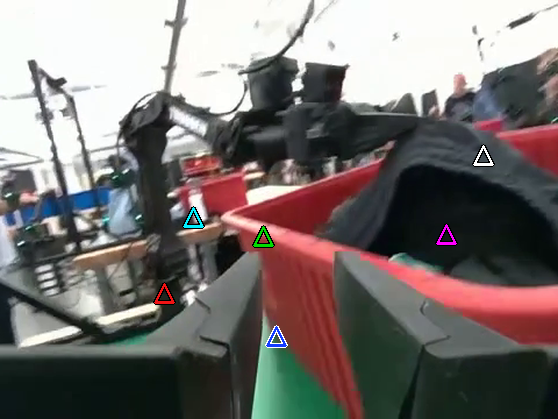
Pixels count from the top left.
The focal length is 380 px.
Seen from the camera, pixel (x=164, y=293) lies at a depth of 0.76 meters.
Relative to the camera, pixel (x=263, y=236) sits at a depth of 0.42 meters.
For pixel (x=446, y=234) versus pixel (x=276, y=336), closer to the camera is pixel (x=446, y=234).
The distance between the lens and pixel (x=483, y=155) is 0.40 meters.
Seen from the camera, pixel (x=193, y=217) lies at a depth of 2.58 meters.
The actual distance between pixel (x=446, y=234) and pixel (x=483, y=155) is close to 0.09 meters.
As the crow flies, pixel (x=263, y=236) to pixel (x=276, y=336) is 0.25 meters.
